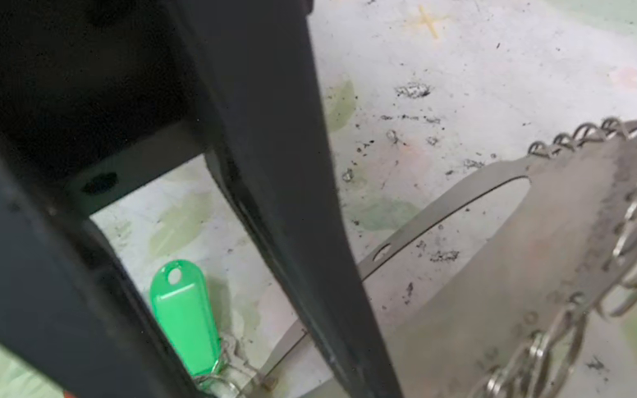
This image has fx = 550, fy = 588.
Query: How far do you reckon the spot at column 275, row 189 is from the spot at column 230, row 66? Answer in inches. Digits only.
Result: 0.7
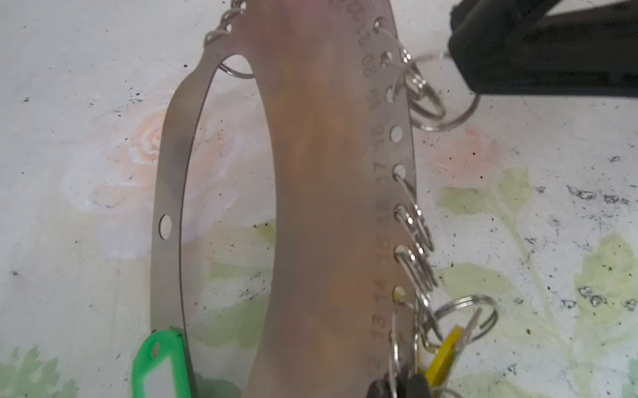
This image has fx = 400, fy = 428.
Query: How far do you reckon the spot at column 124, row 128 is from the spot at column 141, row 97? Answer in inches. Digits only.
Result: 0.8
